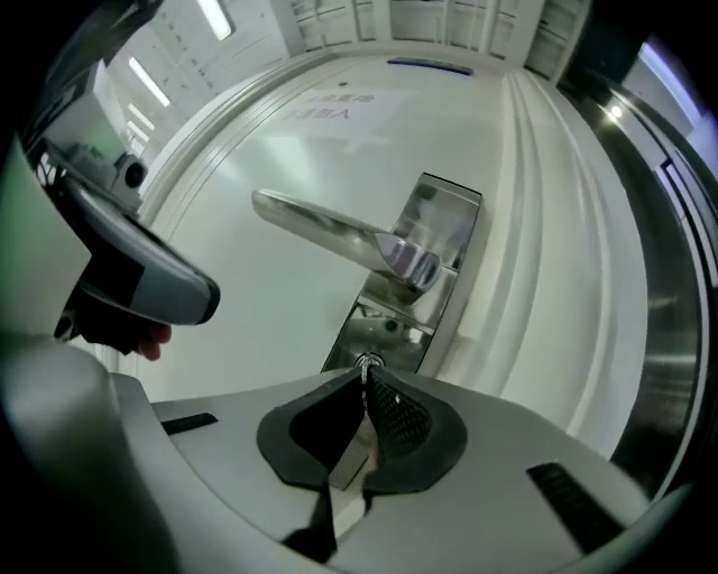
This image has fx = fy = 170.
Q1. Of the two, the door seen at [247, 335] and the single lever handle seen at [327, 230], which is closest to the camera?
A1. single lever handle

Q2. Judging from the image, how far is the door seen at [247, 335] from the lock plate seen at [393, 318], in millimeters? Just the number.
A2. 148

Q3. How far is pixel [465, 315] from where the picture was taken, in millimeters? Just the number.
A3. 121

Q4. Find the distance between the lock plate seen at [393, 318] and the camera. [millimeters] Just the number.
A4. 122

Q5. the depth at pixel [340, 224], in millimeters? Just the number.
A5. 84

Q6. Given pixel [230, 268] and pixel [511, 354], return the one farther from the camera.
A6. pixel [230, 268]

